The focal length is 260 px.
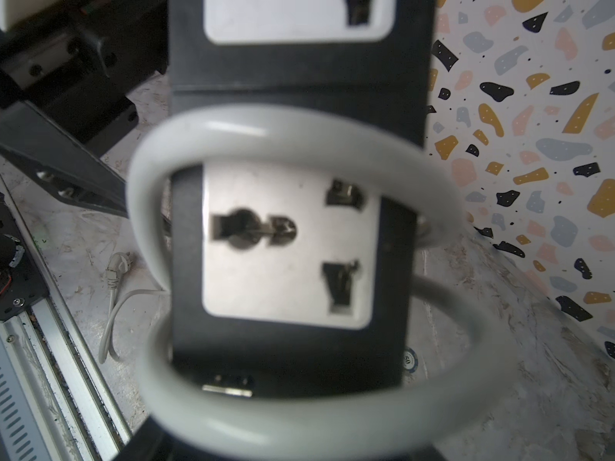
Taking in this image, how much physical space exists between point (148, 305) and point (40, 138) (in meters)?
0.38

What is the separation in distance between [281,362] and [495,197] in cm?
67.1

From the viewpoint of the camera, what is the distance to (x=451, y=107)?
56.4 centimetres

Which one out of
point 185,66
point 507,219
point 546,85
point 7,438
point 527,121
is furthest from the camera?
point 507,219

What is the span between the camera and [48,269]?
39.5 centimetres

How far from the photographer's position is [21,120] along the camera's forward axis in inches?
3.83

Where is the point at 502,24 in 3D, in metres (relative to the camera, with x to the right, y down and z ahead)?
(0.308, -0.307, 0.452)

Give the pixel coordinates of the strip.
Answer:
(289,131)

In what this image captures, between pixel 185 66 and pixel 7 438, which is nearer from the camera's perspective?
pixel 185 66

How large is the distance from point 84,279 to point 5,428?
204 millimetres

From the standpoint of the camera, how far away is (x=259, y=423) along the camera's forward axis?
0.05 metres

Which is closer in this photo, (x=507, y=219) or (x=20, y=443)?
(x=20, y=443)

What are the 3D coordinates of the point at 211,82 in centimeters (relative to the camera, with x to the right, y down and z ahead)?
(-2.0, -2.8, 5.0)

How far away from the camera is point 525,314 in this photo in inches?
22.44

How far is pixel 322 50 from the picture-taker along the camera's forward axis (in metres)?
0.05

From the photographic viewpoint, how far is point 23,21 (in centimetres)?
9.6

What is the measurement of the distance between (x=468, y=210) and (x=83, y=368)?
2.641 feet

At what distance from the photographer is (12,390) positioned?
32.8 cm
